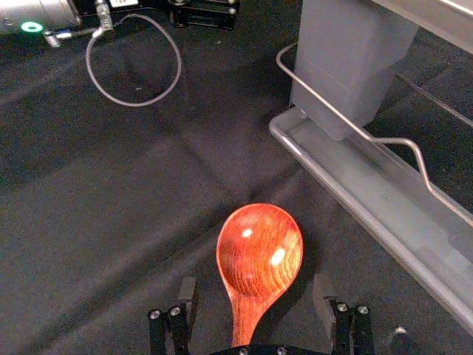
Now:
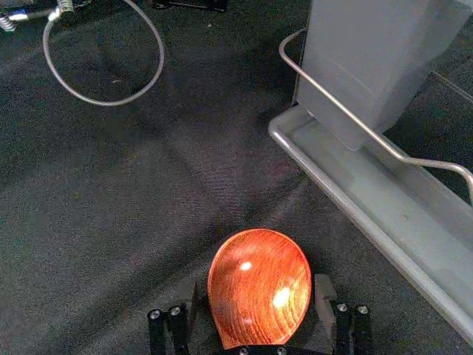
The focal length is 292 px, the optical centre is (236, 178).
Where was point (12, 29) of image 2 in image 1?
[58, 45]
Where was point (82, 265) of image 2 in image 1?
[110, 238]
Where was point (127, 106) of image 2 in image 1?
[148, 109]
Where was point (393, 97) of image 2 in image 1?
[365, 93]
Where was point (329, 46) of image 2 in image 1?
[314, 54]
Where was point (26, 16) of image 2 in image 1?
[70, 35]
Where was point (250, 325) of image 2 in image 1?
[251, 279]
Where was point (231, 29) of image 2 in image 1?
[238, 45]
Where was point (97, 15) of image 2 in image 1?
[123, 34]
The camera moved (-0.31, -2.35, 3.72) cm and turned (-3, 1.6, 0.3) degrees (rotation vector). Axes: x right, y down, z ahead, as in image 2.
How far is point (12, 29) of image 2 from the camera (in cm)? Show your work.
In image 1: (58, 45)
Lens distortion: small
Without the rotation = (58, 45) rotated by (3, -1.6, -0.3) degrees = (41, 24)
Shift in x = 41 - 12 = 29 px
Pixels from centre = 41 - 236 = -195 px
Depth = (focal length * move right - pixels from centre * move ahead) / shift = (292 * (-0.31) - (-195) * 3.72) / 29 = (-90.52 - (-725.4)) / 29 = 634.88 / 29 = 21.9 cm
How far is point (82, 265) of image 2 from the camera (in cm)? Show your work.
In image 1: (110, 238)
Lens distortion: small
Without the rotation = (110, 238) rotated by (3, -1.6, -0.3) degrees = (102, 224)
Shift in y = 224 - 265 = -41 px
Pixels from centre = 224 - 178 = 46 px
Depth = (focal length * move down - pixels from centre * move ahead) / shift = (292 * (-2.35) - 46 * 3.72) / (-41) = (-686.2 - 171.12) / (-41) = -857.32 / (-41) = 20.9 cm
